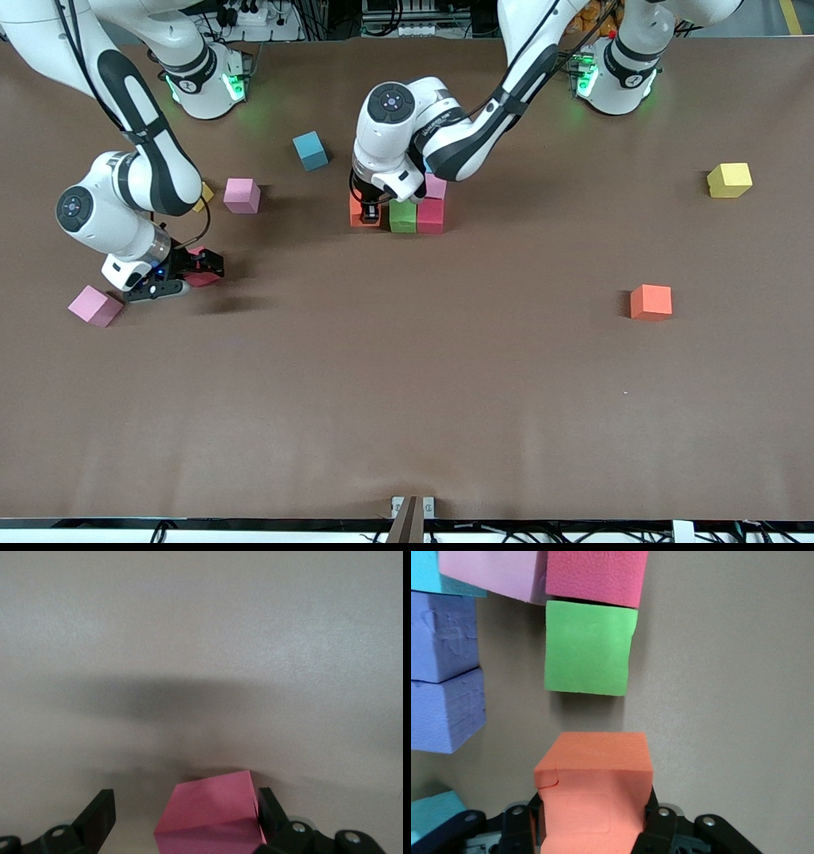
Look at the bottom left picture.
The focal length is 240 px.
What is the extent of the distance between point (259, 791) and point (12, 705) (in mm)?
210

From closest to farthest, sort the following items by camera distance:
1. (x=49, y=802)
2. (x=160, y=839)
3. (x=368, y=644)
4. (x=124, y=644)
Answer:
(x=160, y=839), (x=368, y=644), (x=124, y=644), (x=49, y=802)

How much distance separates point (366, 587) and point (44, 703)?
24.9 cm

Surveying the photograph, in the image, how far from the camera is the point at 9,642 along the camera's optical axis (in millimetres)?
197

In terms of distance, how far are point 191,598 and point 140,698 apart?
0.082 meters

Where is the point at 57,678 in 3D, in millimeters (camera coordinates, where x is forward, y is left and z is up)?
(195, 118, 20)

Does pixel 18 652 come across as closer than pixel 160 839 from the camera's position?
No

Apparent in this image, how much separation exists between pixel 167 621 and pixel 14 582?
0.128 metres

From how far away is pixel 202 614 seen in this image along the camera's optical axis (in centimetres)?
17.1

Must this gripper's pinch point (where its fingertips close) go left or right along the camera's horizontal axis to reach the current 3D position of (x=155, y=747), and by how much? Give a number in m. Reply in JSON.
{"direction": "left", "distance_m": 0.026}

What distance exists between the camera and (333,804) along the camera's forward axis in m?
0.173

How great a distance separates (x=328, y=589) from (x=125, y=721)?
17.0 centimetres

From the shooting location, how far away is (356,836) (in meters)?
0.094

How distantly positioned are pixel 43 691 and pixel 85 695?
38mm

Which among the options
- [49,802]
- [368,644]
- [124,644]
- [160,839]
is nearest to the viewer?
[160,839]

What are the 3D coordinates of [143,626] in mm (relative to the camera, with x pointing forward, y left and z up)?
(179, 44, 57)

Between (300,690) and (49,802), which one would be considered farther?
(49,802)

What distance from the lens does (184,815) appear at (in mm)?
143

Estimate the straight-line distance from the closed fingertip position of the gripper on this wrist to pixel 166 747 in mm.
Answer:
39

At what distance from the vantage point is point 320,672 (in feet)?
0.538

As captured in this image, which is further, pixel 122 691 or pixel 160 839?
pixel 122 691

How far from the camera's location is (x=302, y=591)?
160 millimetres

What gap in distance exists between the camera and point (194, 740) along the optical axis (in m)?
0.183

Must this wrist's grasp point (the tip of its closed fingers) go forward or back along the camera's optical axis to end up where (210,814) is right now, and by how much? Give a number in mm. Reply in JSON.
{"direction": "back", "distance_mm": 26}

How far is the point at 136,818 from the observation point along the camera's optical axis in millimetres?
199

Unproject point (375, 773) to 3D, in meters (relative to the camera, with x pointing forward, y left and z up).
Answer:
(0.167, -0.119, -0.048)

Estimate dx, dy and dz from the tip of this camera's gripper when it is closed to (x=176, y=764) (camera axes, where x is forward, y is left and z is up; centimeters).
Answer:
(2.4, 1.0, 1.3)
